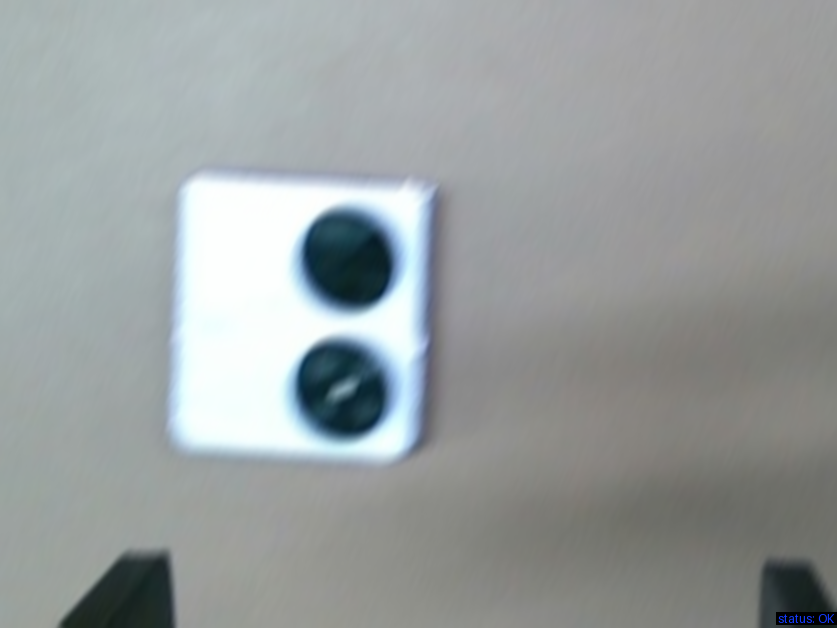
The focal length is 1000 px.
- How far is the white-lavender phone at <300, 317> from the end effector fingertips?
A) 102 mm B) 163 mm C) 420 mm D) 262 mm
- B) 163 mm
